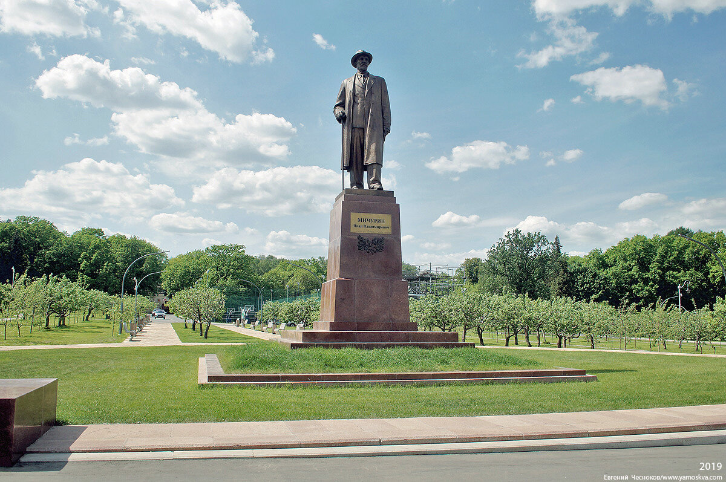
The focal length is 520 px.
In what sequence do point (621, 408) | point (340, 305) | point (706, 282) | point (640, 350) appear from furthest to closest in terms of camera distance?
point (706, 282), point (640, 350), point (340, 305), point (621, 408)

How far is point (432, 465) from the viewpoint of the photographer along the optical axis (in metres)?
5.62

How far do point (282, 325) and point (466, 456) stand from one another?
42.2 metres

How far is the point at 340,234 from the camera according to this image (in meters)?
14.6

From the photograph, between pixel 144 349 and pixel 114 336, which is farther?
pixel 114 336

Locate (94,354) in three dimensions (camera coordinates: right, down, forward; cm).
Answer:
(-988, 417, 1916)

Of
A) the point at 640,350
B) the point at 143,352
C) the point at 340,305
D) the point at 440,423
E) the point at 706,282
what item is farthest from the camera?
the point at 706,282

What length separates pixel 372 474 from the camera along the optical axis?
17.3 ft

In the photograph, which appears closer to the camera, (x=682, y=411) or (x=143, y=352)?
(x=682, y=411)

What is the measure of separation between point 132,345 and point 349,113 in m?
16.8

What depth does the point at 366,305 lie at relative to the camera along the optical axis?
13.9m

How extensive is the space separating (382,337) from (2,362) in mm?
11605

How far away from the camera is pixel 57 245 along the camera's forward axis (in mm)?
72750

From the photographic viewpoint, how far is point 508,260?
59000 millimetres

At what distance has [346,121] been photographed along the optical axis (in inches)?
640

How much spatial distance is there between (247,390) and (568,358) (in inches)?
554

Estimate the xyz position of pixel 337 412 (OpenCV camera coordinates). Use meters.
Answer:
(-0.40, 2.65, 8.05)

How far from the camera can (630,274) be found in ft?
209

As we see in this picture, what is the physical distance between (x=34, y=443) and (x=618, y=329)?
33.8 metres

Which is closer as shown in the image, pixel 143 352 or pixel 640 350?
pixel 143 352

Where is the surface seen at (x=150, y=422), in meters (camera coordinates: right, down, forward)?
(-2.97, 2.54, 7.29)

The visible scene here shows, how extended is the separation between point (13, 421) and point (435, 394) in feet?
21.7

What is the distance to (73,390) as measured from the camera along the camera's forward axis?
10.1 metres
